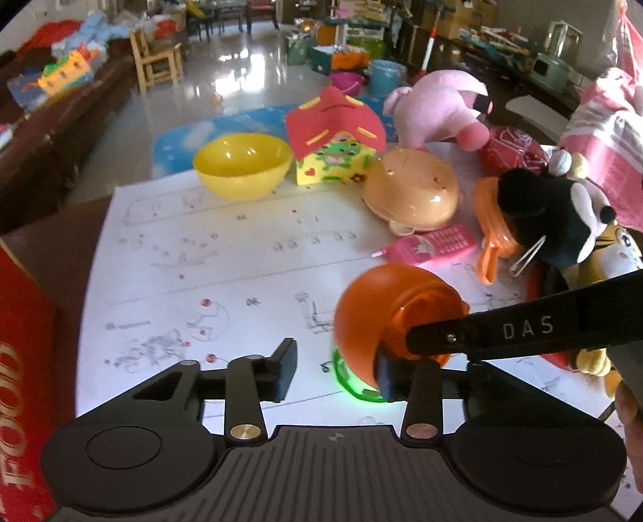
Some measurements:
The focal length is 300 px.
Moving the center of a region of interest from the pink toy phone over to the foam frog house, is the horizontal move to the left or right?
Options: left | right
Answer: left
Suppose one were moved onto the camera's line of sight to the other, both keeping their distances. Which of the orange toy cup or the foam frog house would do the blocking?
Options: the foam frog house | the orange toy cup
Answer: the orange toy cup
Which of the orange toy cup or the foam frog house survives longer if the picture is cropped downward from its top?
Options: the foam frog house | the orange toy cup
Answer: the orange toy cup
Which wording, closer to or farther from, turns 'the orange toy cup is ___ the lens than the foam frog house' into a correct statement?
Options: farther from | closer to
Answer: closer to
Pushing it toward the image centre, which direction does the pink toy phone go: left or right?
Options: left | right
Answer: left
